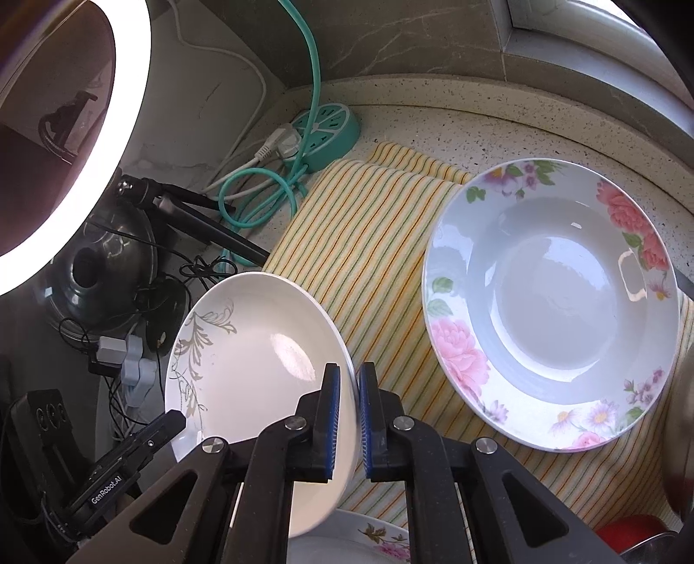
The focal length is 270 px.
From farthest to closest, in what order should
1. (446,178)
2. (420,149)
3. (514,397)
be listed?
(420,149) → (446,178) → (514,397)

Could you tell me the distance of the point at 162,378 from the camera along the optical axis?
1.140 ft

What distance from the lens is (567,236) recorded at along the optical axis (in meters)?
0.13

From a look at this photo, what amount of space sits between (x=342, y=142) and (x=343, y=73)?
131 mm

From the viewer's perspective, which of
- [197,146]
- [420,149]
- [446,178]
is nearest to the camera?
[446,178]

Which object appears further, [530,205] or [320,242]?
[320,242]

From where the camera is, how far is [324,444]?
7.4 cm

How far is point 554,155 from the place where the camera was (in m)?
0.18

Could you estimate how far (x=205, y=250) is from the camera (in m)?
0.38

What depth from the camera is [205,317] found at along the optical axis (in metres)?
0.19

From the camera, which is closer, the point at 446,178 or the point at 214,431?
the point at 214,431

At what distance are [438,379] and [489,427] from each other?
0.05 m

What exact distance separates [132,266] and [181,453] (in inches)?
16.42

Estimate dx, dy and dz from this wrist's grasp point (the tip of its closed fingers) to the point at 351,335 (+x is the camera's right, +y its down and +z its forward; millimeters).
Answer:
(1, -12, 61)

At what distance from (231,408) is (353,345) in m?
0.11

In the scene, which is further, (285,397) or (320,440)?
(285,397)

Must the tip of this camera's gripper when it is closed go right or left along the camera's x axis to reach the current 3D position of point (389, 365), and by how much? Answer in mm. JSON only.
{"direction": "right", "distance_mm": 26}

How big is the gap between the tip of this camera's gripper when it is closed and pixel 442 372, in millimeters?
64

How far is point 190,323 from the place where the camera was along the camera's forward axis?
193 millimetres

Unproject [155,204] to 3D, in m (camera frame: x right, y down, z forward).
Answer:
(-0.189, -0.095, 0.201)

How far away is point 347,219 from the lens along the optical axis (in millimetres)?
221

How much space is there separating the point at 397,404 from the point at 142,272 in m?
0.53

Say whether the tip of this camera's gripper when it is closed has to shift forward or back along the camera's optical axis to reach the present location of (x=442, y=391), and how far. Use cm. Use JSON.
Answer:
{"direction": "forward", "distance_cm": 2.2}

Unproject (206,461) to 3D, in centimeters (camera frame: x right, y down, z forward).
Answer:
(-4.0, 4.6, 5.9)

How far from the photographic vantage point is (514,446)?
0.396 feet

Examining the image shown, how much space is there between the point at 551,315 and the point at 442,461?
129 millimetres

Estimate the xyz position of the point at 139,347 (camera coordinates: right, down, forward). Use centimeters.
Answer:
(-36.2, 8.0, 35.9)
